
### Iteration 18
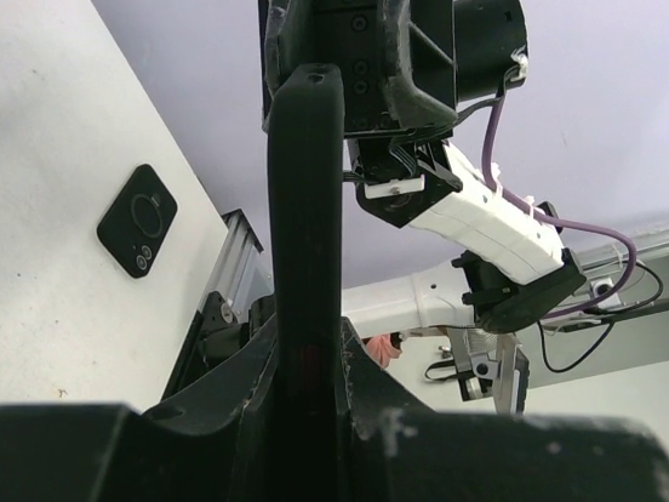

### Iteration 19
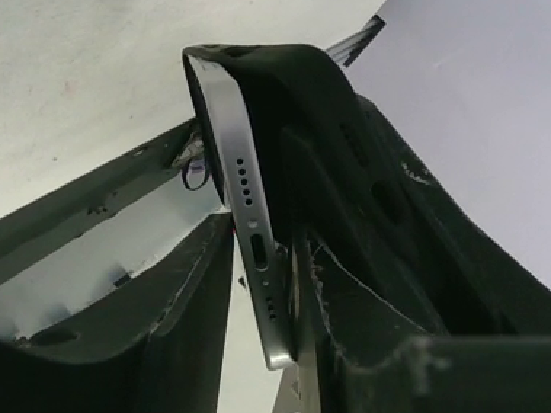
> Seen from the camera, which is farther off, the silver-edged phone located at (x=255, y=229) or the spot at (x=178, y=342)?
the silver-edged phone located at (x=255, y=229)
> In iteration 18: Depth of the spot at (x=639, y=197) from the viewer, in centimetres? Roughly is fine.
around 80cm
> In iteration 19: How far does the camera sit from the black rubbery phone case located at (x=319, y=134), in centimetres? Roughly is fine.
around 14cm
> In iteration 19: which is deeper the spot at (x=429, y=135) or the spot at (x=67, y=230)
the spot at (x=429, y=135)
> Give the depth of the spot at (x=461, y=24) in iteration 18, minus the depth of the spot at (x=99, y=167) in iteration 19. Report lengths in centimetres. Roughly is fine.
-15cm
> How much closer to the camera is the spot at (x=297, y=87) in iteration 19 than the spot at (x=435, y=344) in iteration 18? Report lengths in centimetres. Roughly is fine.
269cm
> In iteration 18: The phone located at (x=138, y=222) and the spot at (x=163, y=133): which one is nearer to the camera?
the phone located at (x=138, y=222)
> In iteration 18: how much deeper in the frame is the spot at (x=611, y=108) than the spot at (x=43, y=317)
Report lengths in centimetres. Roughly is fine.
around 33cm
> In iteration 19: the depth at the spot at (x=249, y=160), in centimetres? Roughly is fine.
around 14cm
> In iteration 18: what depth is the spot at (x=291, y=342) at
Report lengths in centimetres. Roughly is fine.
around 9cm
